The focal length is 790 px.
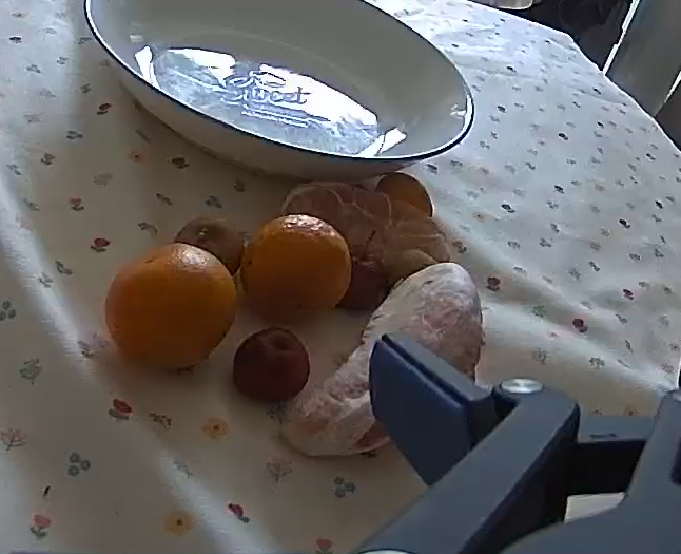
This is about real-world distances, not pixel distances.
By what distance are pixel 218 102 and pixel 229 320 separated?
6.49 inches

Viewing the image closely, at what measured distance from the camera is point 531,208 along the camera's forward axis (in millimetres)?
426

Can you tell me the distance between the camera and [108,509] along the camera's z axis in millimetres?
207

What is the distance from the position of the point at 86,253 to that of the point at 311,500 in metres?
0.12

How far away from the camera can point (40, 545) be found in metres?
0.19

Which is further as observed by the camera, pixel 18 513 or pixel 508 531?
pixel 18 513

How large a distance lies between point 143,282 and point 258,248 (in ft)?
0.17

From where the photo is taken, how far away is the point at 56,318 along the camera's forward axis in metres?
0.24

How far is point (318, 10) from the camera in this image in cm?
46.0

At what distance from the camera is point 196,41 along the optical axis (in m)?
0.41

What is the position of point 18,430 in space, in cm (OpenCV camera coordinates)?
(-9.2, 4.7, 21.5)

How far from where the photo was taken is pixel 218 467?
23.6 centimetres

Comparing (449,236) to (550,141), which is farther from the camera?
(550,141)

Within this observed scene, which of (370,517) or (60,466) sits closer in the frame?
(60,466)

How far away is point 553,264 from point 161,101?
0.690 ft

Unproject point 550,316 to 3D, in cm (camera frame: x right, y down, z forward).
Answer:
(9.8, 2.0, 35.5)

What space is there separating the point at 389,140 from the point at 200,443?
21.5 centimetres

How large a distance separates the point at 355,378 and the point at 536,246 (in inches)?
7.02

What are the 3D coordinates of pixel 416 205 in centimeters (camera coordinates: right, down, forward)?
(3.5, -3.2, 35.8)

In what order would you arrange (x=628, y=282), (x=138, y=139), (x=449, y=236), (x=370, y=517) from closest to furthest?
(x=370, y=517), (x=138, y=139), (x=449, y=236), (x=628, y=282)

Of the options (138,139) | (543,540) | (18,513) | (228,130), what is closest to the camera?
(543,540)

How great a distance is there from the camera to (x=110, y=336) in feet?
0.84

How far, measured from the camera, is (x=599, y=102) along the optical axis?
0.59 m
